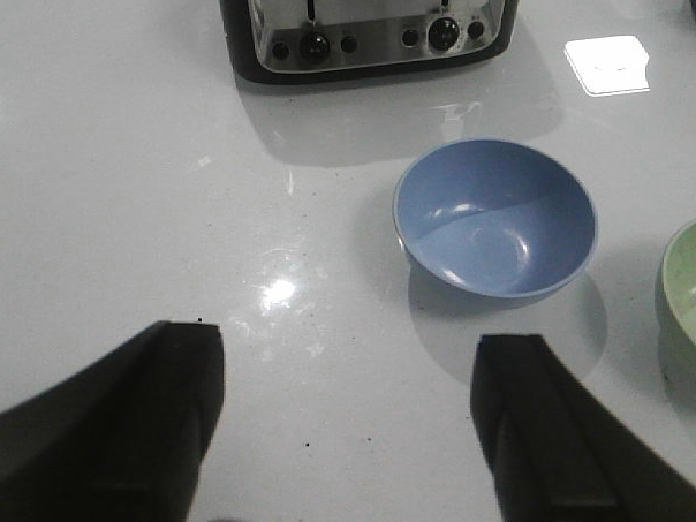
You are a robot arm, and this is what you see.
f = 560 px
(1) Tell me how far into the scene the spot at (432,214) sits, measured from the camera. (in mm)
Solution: roughly 429 millimeters
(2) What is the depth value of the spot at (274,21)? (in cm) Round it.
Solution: roughly 47 centimeters
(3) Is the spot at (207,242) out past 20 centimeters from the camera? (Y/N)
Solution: Y
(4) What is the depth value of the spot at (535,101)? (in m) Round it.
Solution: roughly 0.52 meters
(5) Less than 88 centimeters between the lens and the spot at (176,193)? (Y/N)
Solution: Y
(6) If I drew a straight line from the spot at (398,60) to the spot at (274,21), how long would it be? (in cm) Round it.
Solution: roughly 11 centimeters
